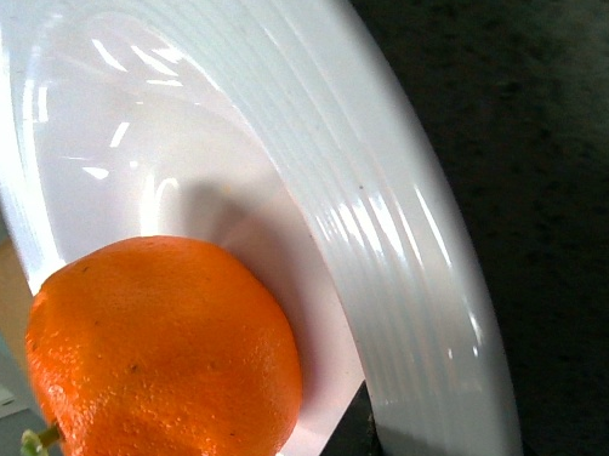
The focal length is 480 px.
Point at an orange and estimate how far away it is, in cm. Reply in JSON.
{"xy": [161, 376], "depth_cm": 10.5}
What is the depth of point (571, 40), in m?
0.070
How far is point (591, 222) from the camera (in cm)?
7.9
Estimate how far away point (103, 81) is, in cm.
12.8
